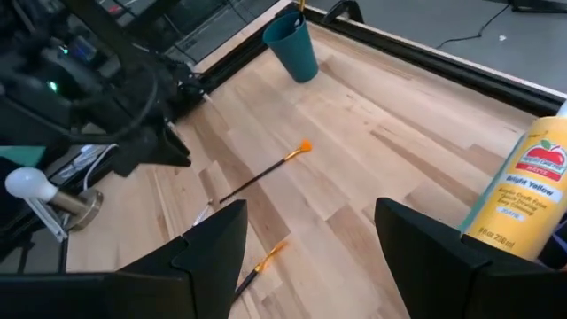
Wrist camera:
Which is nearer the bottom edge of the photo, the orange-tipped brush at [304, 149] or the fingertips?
the fingertips
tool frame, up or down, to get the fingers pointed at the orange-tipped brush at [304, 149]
down
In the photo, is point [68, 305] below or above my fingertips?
below
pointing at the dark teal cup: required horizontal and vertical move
0.1 inches left, 3.0 inches up
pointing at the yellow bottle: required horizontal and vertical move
6.7 inches right, 2.3 inches down
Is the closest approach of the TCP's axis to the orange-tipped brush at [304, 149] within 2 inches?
no
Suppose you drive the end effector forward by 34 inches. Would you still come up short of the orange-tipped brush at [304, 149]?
no
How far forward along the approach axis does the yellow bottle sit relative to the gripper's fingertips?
3.8 inches
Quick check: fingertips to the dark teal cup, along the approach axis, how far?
16.9 inches
